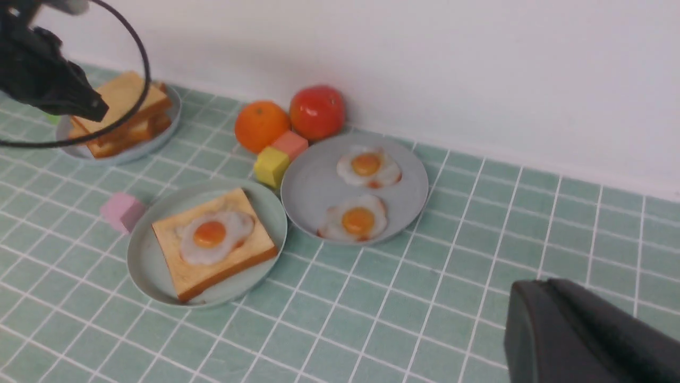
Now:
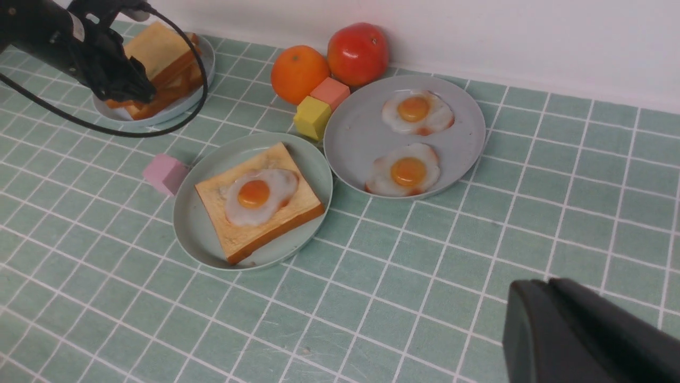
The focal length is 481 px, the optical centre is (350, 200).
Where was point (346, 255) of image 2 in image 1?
[295, 296]
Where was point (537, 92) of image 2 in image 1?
[474, 157]
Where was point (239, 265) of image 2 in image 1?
[189, 302]
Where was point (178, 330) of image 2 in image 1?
[123, 365]
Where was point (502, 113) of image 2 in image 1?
[443, 173]
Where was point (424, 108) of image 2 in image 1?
[375, 164]
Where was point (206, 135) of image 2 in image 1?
[167, 178]
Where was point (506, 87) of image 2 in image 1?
[447, 150]
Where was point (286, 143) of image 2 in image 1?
[244, 189]
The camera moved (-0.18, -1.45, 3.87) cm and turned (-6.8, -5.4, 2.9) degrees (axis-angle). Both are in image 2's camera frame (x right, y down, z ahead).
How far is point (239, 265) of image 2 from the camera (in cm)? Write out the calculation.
Match in image 1: (189, 302)
Lens distortion: small
With the camera's turn undone = (189, 302) rotated by (6.8, 5.4, -2.9) degrees = (244, 248)
Shift in y = 248 − 265 = -17 px
Pixels from centre = 248 − 200 = 48 px
Depth = (focal length × move down − pixels from centre × move ahead) ÷ shift = (481 × (-1.45) − 48 × 3.87) ÷ (-17) = (-697.45 − 185.76) ÷ (-17) = -883.21 ÷ (-17) = 52.0 cm
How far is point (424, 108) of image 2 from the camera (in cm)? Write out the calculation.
Match in image 1: (375, 164)
Lens distortion: small
With the camera's turn undone = (375, 164) rotated by (6.8, 5.4, -2.9) degrees = (418, 103)
Shift in x = 418 − 424 = -6 px, too small to triangulate
Estimated depth ≈ 59.4 cm
